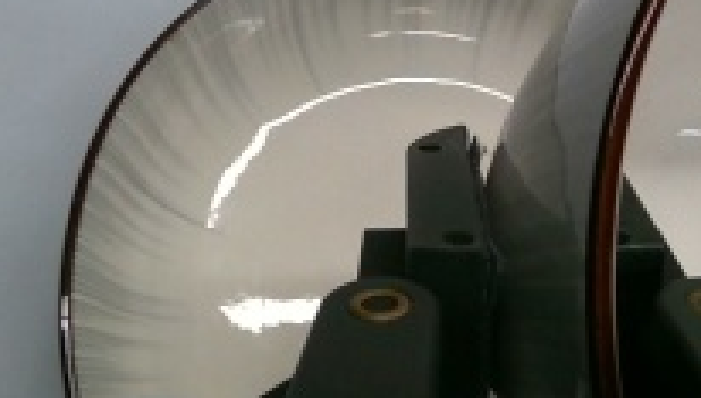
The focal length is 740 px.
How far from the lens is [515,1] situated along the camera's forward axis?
197 mm

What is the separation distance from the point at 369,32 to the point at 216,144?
5.1 centimetres

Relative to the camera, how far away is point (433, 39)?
0.639 feet

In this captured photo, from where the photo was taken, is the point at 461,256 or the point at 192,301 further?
the point at 192,301

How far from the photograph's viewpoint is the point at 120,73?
0.181 m

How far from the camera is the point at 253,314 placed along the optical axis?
0.160m

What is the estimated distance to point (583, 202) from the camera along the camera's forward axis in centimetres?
7.2

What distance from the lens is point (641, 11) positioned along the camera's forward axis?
7.5 centimetres

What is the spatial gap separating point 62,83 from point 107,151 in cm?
4.7

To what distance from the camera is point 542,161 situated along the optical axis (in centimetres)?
8.2

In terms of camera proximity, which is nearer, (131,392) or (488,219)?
(488,219)

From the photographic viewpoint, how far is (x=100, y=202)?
13.5 centimetres

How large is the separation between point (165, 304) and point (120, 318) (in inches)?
0.49

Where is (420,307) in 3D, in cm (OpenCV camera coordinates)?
(0.7, 1.1, 7.3)

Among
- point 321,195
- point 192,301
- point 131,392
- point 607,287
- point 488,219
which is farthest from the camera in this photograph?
point 321,195

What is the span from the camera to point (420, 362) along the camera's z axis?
65mm

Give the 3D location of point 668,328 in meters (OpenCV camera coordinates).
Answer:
(0.030, 0.012, 0.067)

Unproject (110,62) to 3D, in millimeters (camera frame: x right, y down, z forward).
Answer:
(-56, -32, 181)

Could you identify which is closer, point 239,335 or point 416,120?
point 239,335

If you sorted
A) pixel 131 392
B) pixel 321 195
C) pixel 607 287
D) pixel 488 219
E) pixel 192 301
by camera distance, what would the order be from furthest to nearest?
pixel 321 195, pixel 192 301, pixel 131 392, pixel 488 219, pixel 607 287

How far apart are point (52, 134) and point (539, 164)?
0.405ft

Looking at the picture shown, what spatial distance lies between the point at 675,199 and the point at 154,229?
0.105 meters

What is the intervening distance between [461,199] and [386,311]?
0.072 ft
